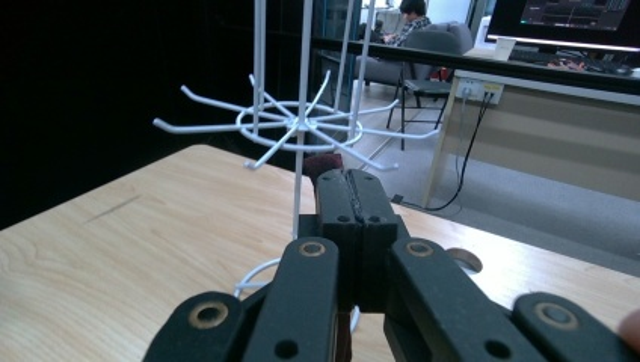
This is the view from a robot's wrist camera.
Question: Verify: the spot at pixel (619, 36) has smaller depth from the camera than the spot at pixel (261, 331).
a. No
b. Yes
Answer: a

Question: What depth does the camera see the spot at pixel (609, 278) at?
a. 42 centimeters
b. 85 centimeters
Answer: a

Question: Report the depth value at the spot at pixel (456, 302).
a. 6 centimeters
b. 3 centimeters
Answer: a

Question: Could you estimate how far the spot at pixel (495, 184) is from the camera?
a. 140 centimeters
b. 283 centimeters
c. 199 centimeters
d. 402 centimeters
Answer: c

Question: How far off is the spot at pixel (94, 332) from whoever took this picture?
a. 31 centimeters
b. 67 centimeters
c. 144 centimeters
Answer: a

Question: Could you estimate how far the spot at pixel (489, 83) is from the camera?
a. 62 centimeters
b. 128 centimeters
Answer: b

